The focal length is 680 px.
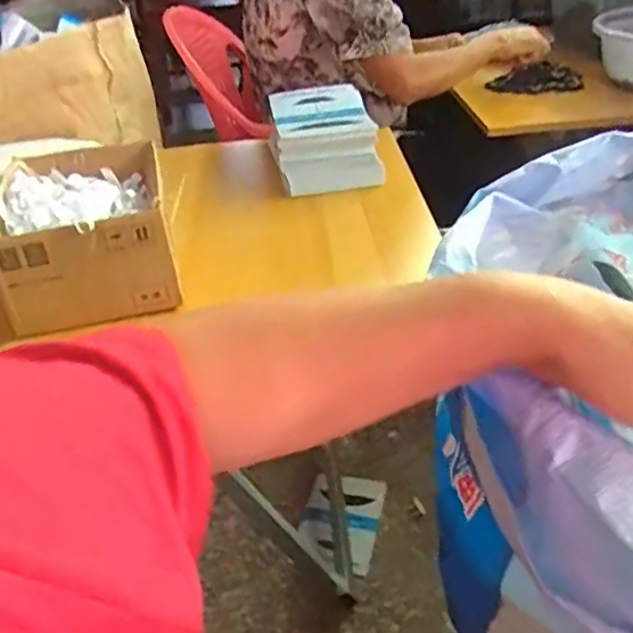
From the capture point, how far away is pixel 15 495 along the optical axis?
0.175m

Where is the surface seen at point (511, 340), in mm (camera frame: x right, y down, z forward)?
(81, 10, 281)

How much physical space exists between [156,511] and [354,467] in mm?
1062

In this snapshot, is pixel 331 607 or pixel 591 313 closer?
pixel 591 313

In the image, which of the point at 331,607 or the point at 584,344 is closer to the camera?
the point at 584,344

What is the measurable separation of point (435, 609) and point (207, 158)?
0.745m

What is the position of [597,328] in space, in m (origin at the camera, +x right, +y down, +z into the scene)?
(0.111, 0.005, 0.268)

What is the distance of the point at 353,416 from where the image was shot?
31.1cm

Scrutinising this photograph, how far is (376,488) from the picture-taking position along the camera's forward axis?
3.878ft

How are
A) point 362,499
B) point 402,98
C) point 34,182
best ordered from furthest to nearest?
1. point 402,98
2. point 362,499
3. point 34,182

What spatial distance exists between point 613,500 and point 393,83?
1.069 m

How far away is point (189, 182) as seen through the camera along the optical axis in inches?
39.74

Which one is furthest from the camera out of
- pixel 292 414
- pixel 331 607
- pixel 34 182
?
pixel 331 607

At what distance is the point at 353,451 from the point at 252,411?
100.0 cm

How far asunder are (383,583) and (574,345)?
838mm

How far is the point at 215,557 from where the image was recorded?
42.63 inches

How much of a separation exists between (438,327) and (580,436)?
0.079 metres

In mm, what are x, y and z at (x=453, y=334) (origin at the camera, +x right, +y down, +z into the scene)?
(57, 7, 283)

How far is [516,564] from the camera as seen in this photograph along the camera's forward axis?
375 mm

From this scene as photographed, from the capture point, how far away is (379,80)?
1.208 m

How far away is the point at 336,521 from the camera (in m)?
1.047

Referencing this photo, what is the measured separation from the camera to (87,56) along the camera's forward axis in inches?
40.40

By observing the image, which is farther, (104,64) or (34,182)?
(104,64)
